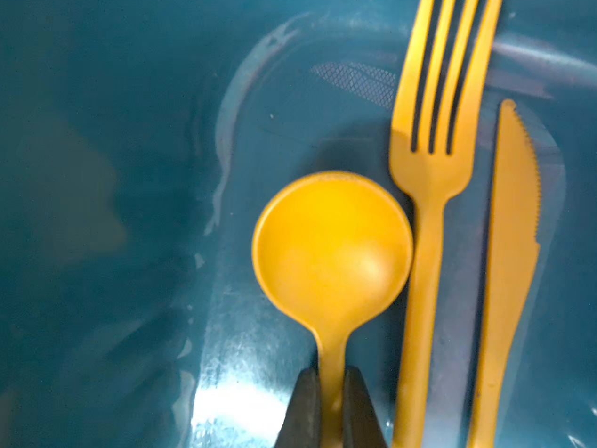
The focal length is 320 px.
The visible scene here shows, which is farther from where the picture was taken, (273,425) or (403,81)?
(273,425)

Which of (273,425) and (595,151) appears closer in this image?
(595,151)

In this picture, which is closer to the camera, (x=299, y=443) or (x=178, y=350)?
(x=299, y=443)

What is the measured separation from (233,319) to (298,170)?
0.046 m

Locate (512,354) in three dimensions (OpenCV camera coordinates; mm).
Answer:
(64, 36, 89)

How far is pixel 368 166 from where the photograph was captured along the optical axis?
0.087 metres

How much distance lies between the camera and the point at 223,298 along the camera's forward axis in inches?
3.82

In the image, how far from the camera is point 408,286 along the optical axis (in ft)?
0.289

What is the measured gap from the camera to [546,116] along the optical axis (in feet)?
0.264

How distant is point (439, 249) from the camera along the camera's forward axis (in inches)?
3.26

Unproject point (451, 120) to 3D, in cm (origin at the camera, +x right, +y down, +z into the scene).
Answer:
(4.2, -2.7, 8.2)

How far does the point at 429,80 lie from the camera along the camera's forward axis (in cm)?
8.2

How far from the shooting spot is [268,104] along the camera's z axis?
90 millimetres

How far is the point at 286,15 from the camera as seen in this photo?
85mm

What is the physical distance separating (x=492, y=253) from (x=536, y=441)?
6.0 centimetres

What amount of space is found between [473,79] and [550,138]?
27mm

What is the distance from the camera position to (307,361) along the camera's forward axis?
96mm

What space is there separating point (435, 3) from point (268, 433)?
130mm

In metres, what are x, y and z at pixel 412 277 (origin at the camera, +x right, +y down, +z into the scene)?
(0.032, 0.014, 0.085)

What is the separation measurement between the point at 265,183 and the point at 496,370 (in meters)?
0.085

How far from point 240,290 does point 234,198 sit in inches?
0.99
